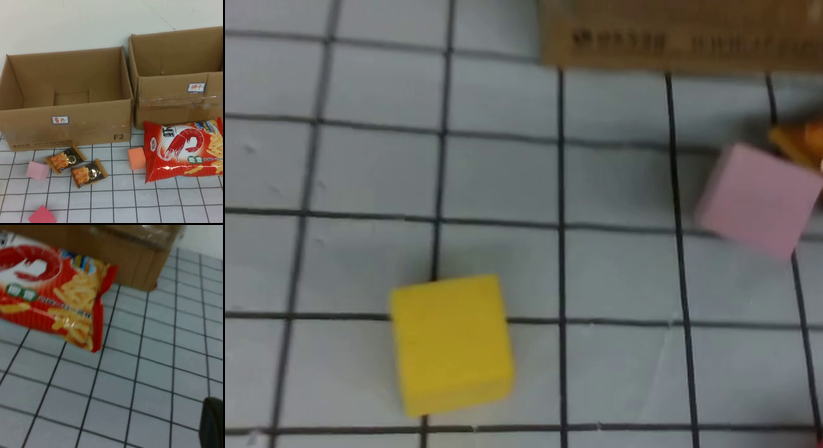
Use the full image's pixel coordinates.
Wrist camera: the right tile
How far should the jaws open to grab the yellow block at pixel 451,343? Use a full sentence. To fit around the yellow block at pixel 451,343, the fingers should spread 3.7 cm.
